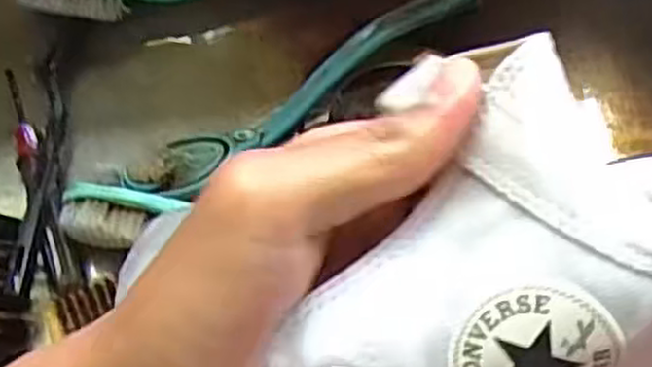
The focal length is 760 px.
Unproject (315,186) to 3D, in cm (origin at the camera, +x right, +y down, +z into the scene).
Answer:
(-0.2, 0.1, 16.9)

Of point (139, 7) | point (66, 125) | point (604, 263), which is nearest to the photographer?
point (604, 263)

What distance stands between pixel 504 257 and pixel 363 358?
40 mm

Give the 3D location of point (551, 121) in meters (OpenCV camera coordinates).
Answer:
(0.054, -0.015, 0.182)

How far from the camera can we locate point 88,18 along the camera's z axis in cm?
44.6

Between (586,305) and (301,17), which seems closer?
(586,305)

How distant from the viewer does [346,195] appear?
17.3 centimetres

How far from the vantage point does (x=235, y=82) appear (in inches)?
17.42

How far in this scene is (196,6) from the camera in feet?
1.494

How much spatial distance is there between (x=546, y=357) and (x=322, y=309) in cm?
5.3

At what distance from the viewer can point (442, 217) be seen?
0.187 metres

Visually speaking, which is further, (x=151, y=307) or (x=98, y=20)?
(x=98, y=20)

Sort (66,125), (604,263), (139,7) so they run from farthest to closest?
1. (139,7)
2. (66,125)
3. (604,263)

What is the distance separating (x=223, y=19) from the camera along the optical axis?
453 mm

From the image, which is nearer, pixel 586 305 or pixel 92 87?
pixel 586 305

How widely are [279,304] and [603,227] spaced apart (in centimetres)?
7.5

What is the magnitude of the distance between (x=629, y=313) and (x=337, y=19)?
1.072 feet

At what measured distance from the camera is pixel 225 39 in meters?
0.451

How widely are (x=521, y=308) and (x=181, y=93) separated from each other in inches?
12.02

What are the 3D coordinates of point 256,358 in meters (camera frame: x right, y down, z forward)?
(-0.016, 0.041, 0.179)

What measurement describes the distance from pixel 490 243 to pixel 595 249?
0.024 m

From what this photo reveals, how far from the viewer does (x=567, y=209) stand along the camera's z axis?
0.169m

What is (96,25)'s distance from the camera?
1.467 ft
